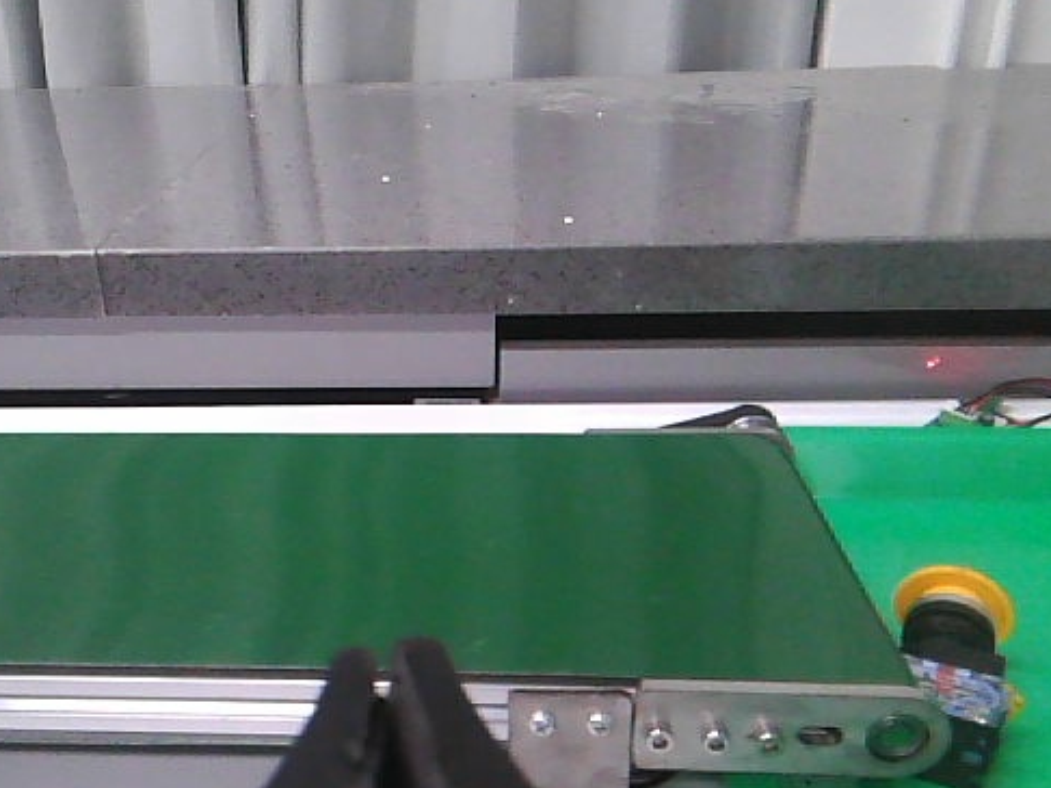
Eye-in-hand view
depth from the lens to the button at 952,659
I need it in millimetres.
352 millimetres
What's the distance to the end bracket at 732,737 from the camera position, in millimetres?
288 millimetres
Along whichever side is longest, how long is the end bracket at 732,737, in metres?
0.083 metres
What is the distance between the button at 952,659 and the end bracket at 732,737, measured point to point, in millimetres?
114 millimetres
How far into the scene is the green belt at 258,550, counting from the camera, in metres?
0.358 metres
